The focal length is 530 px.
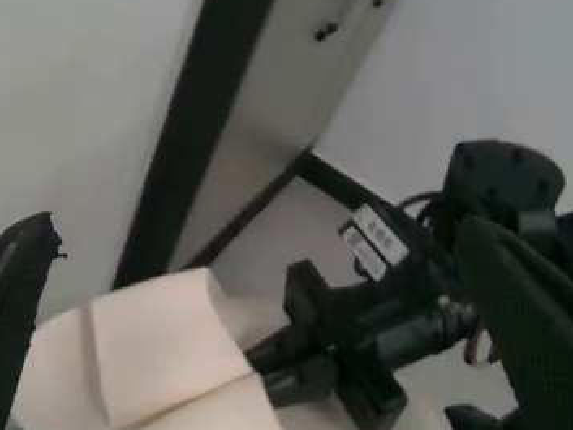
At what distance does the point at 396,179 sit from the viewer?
115.5cm

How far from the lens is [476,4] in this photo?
0.959 m

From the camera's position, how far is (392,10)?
3.266 feet

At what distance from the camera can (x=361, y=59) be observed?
3.386 ft

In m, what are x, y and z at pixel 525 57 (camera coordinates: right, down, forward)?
(0.400, -0.267, 0.972)

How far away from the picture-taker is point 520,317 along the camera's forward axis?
105mm

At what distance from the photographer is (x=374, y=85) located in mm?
1079

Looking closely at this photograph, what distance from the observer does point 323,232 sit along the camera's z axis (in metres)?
1.135

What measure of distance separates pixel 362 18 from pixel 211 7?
0.493 m

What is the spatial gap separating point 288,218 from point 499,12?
1.710 ft

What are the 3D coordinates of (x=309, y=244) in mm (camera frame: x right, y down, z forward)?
(41, 61, 1093)

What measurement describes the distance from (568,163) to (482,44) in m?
0.267

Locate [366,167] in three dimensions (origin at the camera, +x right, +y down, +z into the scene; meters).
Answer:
(0.163, -0.099, 1.168)

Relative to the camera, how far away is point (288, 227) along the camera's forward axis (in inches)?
43.32

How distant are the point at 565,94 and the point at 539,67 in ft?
0.216

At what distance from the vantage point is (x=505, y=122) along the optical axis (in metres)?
1.031
